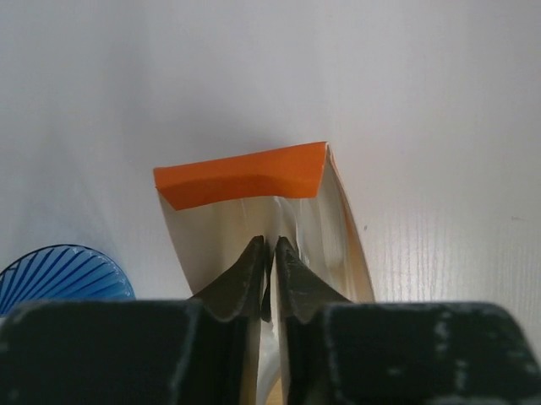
1. Is pixel (483,18) less than 15 centimetres away from where the picture was taken? Answer yes or no.
no
2. Is pixel (353,147) less than 10 centimetres away from where the picture was taken? Answer yes or no.
no
3. Is pixel (396,53) less than 10 centimetres away from where the picture was taken? Answer yes or no.
no
4. Is pixel (527,251) less than 10 centimetres away from where the picture was taken? Answer yes or no.
no
5. Is pixel (385,98) less than 40 centimetres away from where the picture was taken? Answer yes or no.
yes
